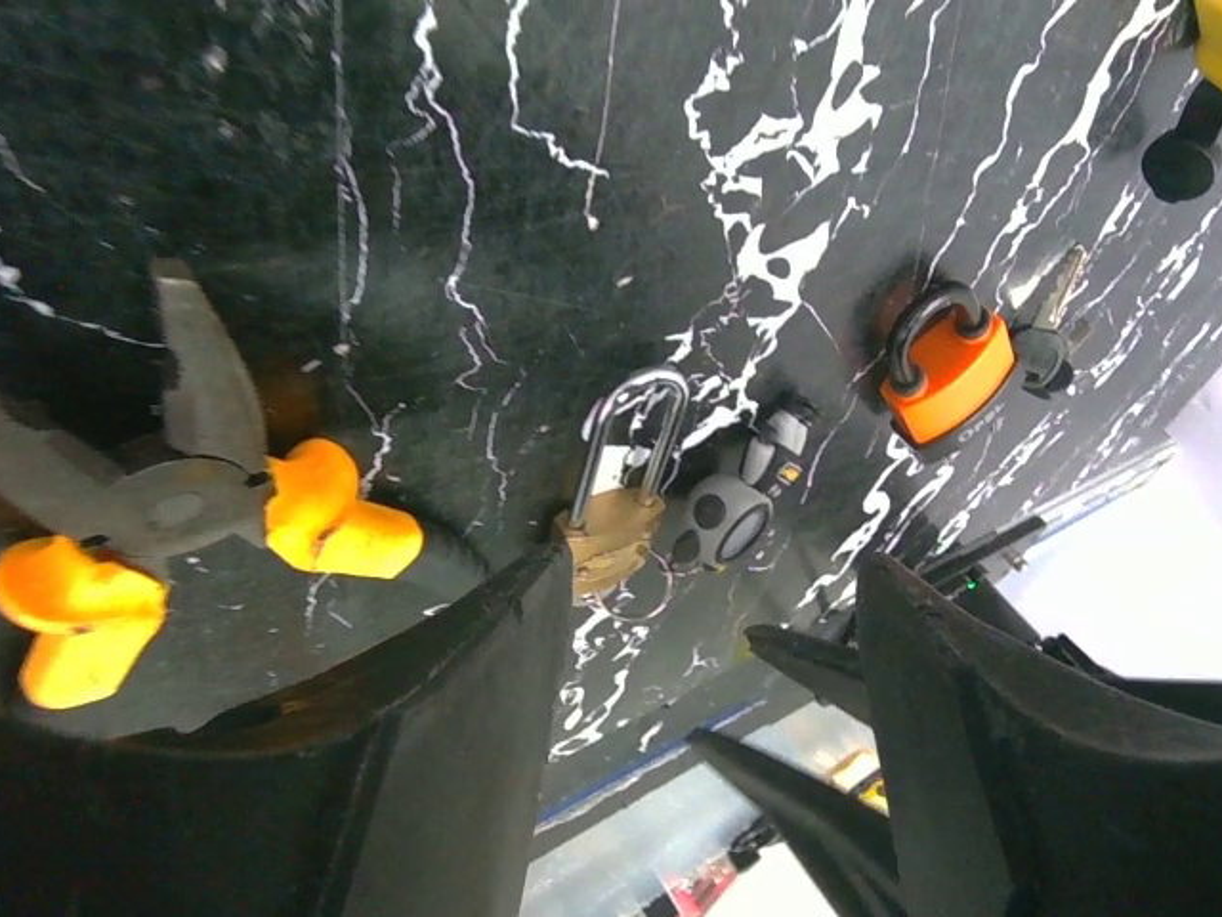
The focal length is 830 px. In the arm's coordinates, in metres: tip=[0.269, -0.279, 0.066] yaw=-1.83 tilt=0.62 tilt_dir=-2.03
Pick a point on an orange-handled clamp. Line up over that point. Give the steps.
Orange-handled clamp: pixel (77, 581)
Where the gripper would land: (566, 378)
Gap right in the image ≈ -0.085 m
Gap up in the image ≈ 0.026 m, after correcting for the viewing angle (in raw pixels, the point is below the landing spot)
Image right, in the arm's axes = (cos(yaw), sin(yaw)) = (cos(-1.83), sin(-1.83)) = (-0.256, -0.967)
Image up, in the arm's axes = (-sin(yaw), cos(yaw)) = (0.967, -0.256)
Move = gap right * image right + gap up * image up = -0.085 * (-0.256, -0.967) + 0.026 * (0.967, -0.256) = (0.047, 0.076) m
New position = tip + move = (0.269, -0.279) + (0.047, 0.076) = (0.316, -0.203) m
Distance to move = sqrt(0.047^2 + 0.076^2) = 0.089 m
Already lined up (within 0.02 m)? 0.089 >= 0.02, so no
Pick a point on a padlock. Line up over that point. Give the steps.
Padlock: pixel (604, 526)
Where the gripper would land: (566, 378)
Gap right in the image ≈ -0.001 m
Gap up in the image ≈ -0.057 m
Image right, in the arm's axes = (cos(yaw), sin(yaw)) = (cos(-1.83), sin(-1.83)) = (-0.256, -0.967)
Image up, in the arm's axes = (-sin(yaw), cos(yaw)) = (0.967, -0.256)
Move = gap right * image right + gap up * image up = -0.001 * (-0.256, -0.967) + (-0.057) * (0.967, -0.256) = (-0.055, 0.016) m
New position = tip + move = (0.269, -0.279) + (-0.055, 0.016) = (0.214, -0.263) m
Distance to move = sqrt((-0.055)^2 + 0.016^2) = 0.057 m
Already lined up (within 0.02 m)? 0.057 >= 0.02, so no
